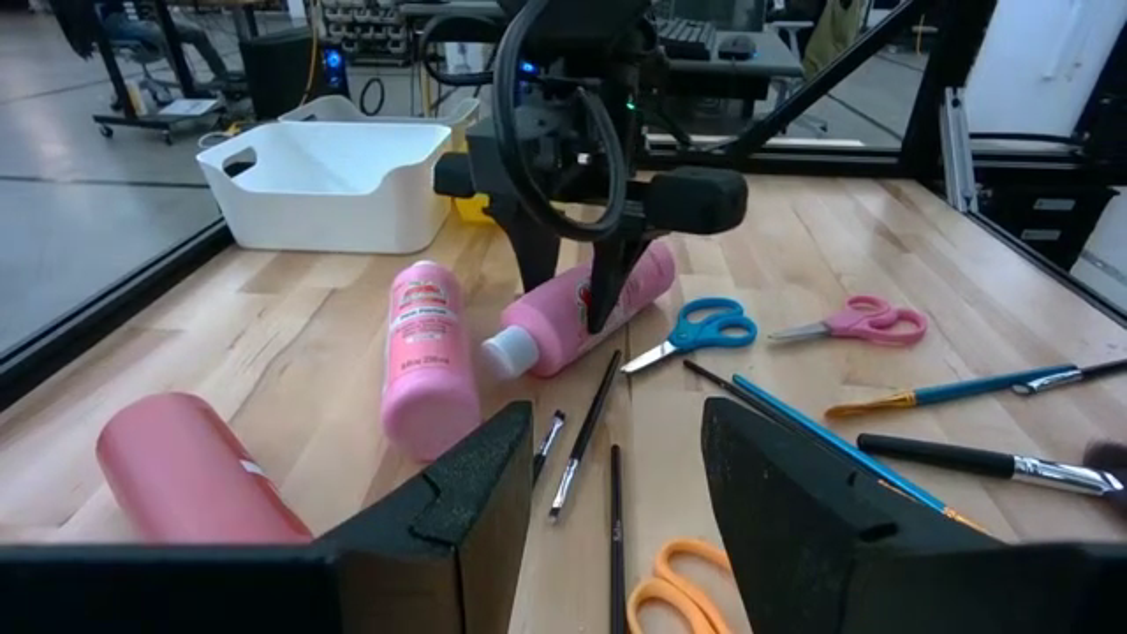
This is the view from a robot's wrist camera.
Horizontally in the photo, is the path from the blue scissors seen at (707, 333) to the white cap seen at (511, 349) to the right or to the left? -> left
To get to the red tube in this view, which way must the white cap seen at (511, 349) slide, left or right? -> left
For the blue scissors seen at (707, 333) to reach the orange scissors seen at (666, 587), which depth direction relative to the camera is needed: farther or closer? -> closer
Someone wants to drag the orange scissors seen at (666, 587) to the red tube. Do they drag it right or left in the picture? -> left
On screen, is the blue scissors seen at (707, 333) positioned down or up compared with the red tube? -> up
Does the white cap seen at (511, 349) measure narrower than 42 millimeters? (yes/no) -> yes
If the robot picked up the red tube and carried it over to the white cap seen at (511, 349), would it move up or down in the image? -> up
